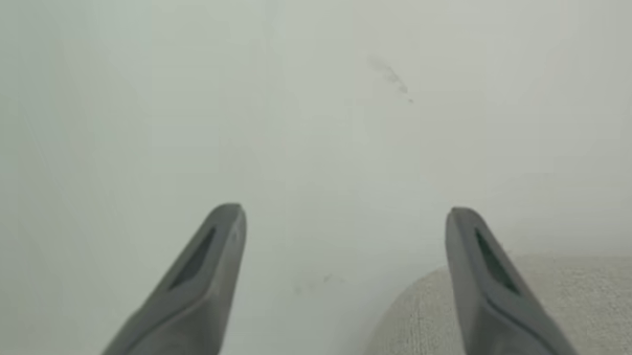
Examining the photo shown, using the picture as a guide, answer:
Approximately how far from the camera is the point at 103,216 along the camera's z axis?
20.61 inches

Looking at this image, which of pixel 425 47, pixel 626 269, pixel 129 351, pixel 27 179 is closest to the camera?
pixel 129 351

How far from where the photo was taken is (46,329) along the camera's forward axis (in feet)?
1.939

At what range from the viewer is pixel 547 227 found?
19.15 inches

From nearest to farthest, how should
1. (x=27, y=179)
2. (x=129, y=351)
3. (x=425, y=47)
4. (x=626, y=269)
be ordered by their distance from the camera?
(x=129, y=351) → (x=626, y=269) → (x=425, y=47) → (x=27, y=179)

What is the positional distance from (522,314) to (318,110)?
39.3 centimetres

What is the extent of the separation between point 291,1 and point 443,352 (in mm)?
298

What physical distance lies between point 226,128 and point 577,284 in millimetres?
318

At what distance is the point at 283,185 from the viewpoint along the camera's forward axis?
0.492m

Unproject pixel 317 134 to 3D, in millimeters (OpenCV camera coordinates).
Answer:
(0, -40, 469)

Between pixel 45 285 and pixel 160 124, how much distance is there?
0.241m

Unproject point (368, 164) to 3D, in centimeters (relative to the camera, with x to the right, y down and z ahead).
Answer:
(4.8, -1.2, 47.7)

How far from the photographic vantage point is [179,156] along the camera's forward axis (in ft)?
1.606

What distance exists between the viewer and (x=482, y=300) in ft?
0.263

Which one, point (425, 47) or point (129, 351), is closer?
point (129, 351)

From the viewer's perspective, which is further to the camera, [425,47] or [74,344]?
[74,344]

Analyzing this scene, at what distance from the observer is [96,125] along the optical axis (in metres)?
0.483

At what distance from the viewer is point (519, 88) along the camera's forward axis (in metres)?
0.434

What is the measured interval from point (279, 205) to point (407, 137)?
141mm

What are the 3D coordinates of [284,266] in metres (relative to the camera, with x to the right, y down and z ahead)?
(-0.035, 0.093, 0.531)

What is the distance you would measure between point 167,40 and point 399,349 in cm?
31.7

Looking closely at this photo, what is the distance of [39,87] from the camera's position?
1.554 feet
